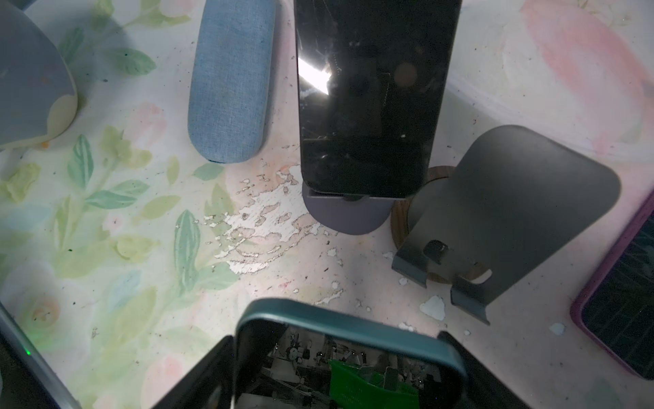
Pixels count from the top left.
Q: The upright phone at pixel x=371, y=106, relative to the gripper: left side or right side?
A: right
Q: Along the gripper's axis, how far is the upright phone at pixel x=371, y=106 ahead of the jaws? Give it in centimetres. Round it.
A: 6
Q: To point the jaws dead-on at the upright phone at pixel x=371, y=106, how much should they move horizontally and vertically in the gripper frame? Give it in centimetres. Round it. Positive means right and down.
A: 2, -8
